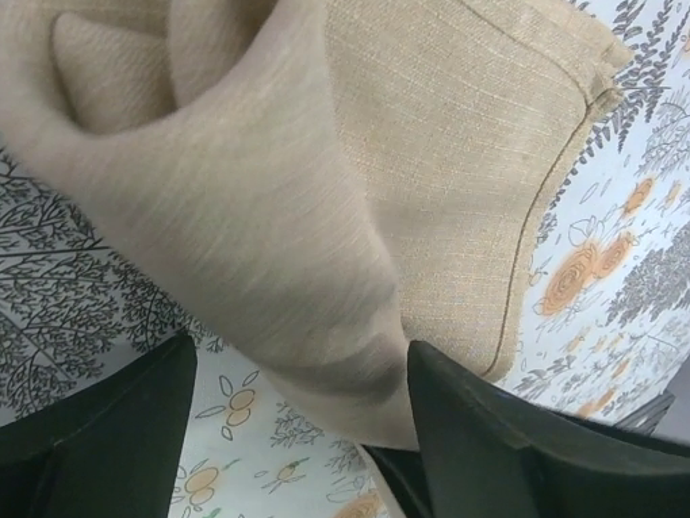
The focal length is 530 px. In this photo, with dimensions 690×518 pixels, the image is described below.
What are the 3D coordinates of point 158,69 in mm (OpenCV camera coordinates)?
(-35, -36, 99)

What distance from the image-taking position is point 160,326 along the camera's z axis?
138mm

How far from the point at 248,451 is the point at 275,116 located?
138mm

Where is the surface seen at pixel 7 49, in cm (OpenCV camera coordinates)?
(-5.5, -3.5, 8.4)

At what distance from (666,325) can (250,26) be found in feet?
1.597

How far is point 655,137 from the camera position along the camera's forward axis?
0.266m

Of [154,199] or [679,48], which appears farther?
[679,48]

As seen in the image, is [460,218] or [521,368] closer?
[460,218]

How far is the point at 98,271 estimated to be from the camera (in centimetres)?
11.9

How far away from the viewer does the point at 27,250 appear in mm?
107

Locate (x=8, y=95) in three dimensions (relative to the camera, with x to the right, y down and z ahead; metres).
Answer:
(-0.055, -0.027, 0.083)

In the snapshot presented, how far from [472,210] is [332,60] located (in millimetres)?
86

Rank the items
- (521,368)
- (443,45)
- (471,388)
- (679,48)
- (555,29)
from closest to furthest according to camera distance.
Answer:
(471,388) < (443,45) < (555,29) < (679,48) < (521,368)

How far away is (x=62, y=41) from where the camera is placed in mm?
90

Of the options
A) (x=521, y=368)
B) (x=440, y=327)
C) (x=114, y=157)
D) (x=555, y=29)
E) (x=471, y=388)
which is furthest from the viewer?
(x=521, y=368)

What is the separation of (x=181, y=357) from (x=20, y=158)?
0.066 m

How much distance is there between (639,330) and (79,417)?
0.441 metres

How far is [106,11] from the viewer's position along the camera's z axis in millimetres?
94

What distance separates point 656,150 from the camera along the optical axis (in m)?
0.276

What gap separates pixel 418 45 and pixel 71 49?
3.48 inches

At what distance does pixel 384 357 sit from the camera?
150mm

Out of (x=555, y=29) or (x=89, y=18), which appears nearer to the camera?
(x=89, y=18)

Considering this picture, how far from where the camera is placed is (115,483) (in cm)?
8.6
